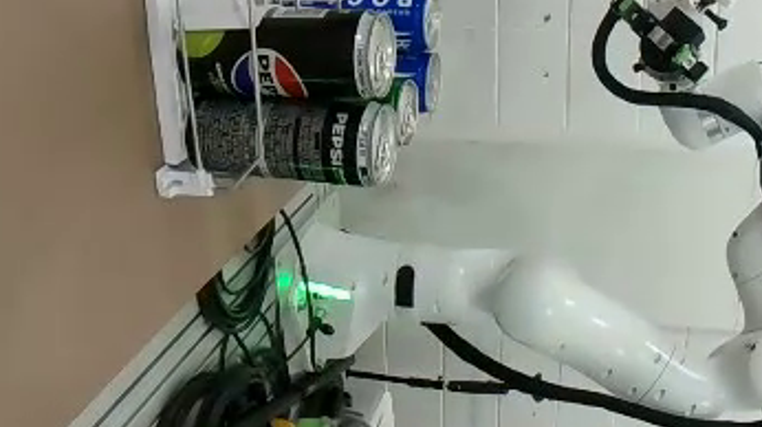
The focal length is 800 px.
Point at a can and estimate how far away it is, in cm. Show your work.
Position in the image: (318, 51)
Edge pixels: (186, 52), (395, 52)
Span in pixels = 395 − 186 = 209 px
True span ≈ 13.5 cm
Depth = focal length × true span / span in pixels = 800 × 13.5 / 209 = 51.7 cm
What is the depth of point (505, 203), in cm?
207.3
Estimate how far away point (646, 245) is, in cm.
200.2
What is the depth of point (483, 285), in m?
1.042
